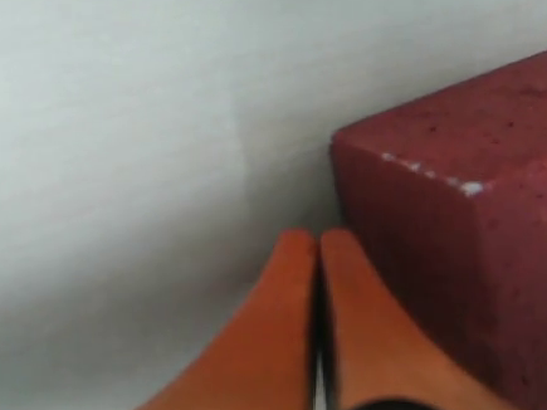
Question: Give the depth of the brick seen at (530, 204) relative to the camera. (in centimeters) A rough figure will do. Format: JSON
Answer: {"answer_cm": 9}

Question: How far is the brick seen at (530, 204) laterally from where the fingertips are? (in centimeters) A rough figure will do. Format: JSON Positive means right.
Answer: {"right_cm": 3}

